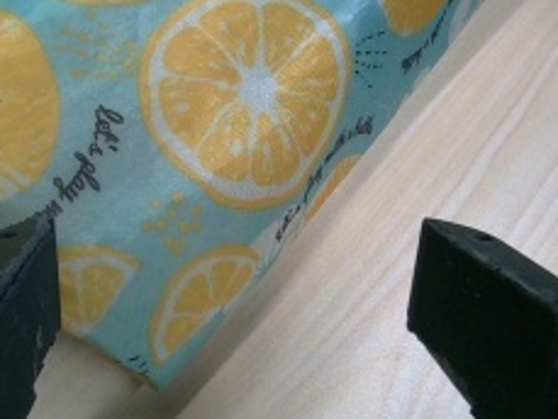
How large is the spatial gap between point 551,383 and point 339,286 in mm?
92

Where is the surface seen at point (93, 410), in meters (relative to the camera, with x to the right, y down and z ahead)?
(-0.047, 0.051, 0.128)

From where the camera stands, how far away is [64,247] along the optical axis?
3.76 inches

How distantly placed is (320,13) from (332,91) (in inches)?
0.76

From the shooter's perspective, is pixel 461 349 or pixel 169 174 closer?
pixel 461 349

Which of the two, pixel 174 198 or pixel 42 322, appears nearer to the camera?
pixel 42 322

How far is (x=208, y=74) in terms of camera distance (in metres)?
0.117

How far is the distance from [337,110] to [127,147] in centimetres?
5.6

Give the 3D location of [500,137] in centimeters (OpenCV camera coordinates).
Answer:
(7.9, -2.6, 20.9)

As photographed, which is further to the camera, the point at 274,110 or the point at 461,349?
the point at 274,110

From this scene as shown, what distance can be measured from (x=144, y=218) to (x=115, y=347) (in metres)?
0.030

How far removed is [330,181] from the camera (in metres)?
0.152

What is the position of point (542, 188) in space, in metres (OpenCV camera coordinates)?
(0.091, -0.007, 0.204)

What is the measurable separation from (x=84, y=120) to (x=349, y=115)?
0.070 meters

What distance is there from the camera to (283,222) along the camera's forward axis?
138 millimetres

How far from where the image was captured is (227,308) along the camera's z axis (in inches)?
4.78

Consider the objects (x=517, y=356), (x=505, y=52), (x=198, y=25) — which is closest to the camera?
(x=517, y=356)

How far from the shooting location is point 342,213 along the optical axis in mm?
175

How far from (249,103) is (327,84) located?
2.3 centimetres

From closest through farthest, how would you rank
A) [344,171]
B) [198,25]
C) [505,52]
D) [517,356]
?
[517,356]
[198,25]
[344,171]
[505,52]

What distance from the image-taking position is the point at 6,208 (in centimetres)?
9.2

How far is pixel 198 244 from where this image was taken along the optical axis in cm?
12.4

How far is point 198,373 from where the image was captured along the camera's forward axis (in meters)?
0.140
